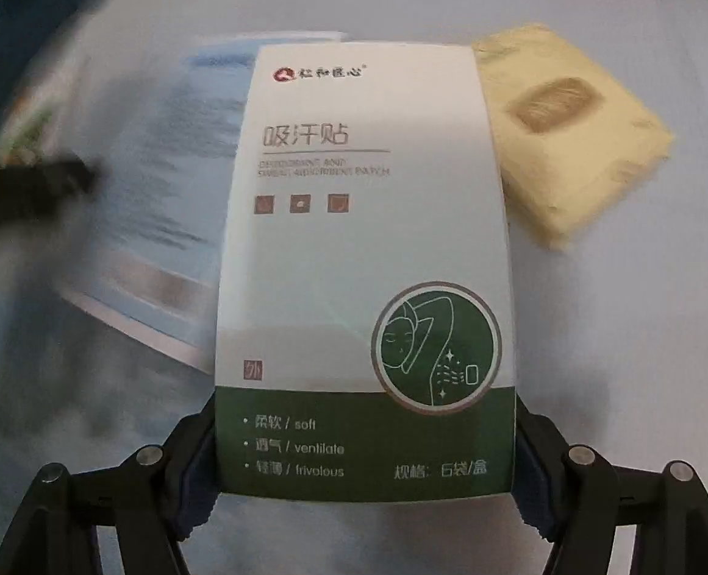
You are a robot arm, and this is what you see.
- Estimate how far from the lens the surface at 497,246 is. [centimeters] Round it. Write numbers in words.
- ten centimetres
- How far from the camera would you say the surface at 485,318 is, in centimeters? Round it. Write numbers in words.
- nine centimetres
- Is the camera closer to the surface at 124,83 than to the surface at 105,3? Write 1 for yes and 0 for no.
- 1
- Find out if the surface at 347,517 is farther than 30 centimetres from the camera
Write 1 for yes and 0 for no.
- 0
- Tell me how far into the scene the surface at 173,421 sits, measured from the camera. [centimeters] Round it. Write numbers in words.
- fifteen centimetres
- what depth is the surface at 638,45 at
[centimeters] Round it. Write numbers in words.
- seventeen centimetres
- How far is the surface at 347,517 away from the surface at 124,83, in centimeters? Round it. Write numbers in words.
- thirty-five centimetres
- Compute the norm of the vector from the surface at 485,318 to the surface at 173,421. [centimeters] Round it. Write numbers in words.
- fourteen centimetres
